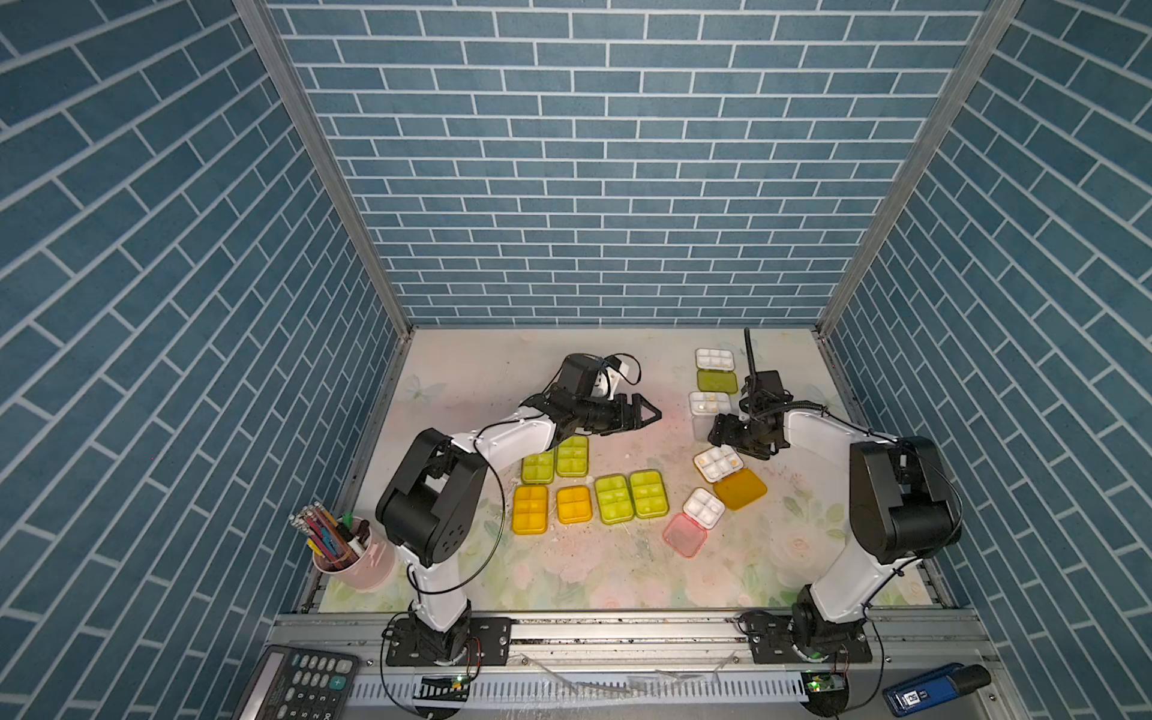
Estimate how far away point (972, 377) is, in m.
0.783
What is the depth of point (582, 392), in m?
0.751
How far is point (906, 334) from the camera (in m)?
0.953
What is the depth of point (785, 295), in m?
1.196
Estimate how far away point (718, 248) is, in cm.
107.5
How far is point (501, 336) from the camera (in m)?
1.205
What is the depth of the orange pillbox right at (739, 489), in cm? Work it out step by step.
True span ≈ 9.5 cm
Edge pixels: (722, 502), (756, 476)
Apparent span = sqrt((756 - 722)^2 + (502 - 476)^2) = 43 px
Focal length ≈ 440 px
Distance = focal length * true span / apparent span = 440 * 9.5 / 43 = 97.2 cm
